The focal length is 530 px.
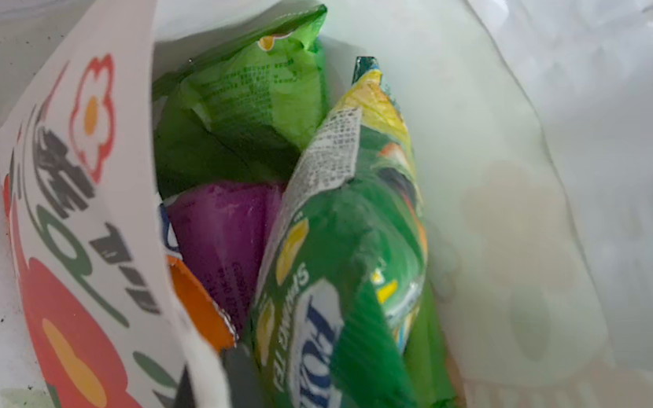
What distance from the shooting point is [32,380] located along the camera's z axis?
0.282 m

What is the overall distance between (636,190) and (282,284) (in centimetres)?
12.9

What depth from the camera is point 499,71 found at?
20.2 cm

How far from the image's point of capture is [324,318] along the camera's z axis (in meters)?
0.115

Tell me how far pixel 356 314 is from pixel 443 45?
124 millimetres

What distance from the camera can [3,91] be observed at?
0.923ft

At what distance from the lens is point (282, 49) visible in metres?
0.182

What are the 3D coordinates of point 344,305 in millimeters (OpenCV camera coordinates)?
(2, 17, 110)

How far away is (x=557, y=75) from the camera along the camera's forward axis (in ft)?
0.631

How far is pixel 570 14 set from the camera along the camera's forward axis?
17.6 centimetres

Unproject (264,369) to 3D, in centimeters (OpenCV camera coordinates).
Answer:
(-1.5, 3.3, 12.8)

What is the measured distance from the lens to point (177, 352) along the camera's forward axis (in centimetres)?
9.3

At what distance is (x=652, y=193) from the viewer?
19.3 cm

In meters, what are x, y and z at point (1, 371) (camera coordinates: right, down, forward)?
(-0.170, 0.082, 0.272)
